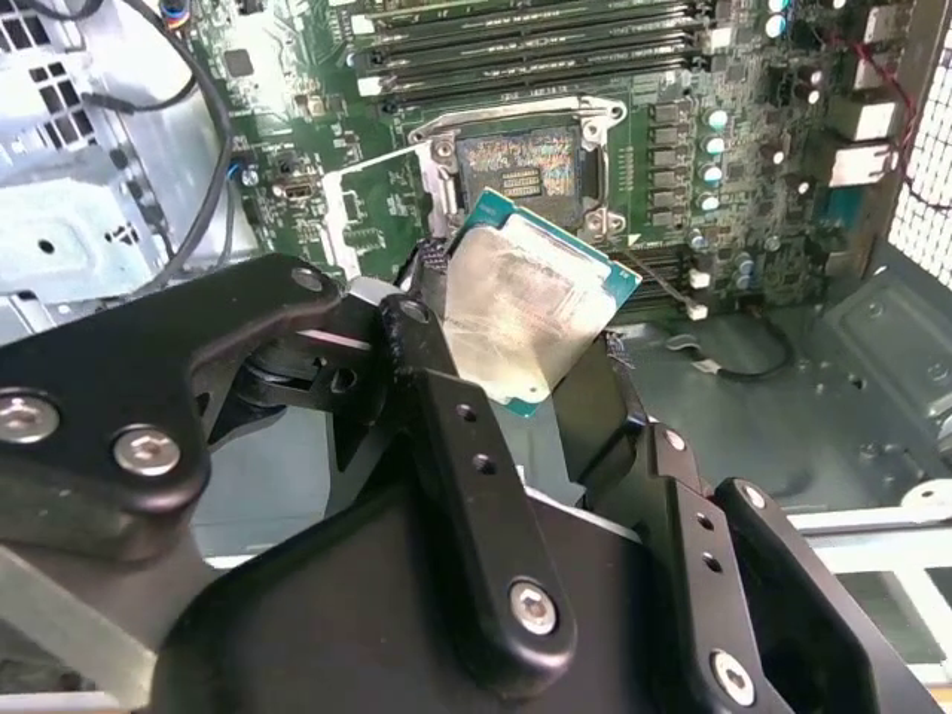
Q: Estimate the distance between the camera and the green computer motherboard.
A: Approximately 11.1 in.
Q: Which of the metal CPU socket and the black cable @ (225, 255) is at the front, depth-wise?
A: The metal CPU socket.
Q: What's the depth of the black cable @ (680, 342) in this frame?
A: Approximately 12.6 in.
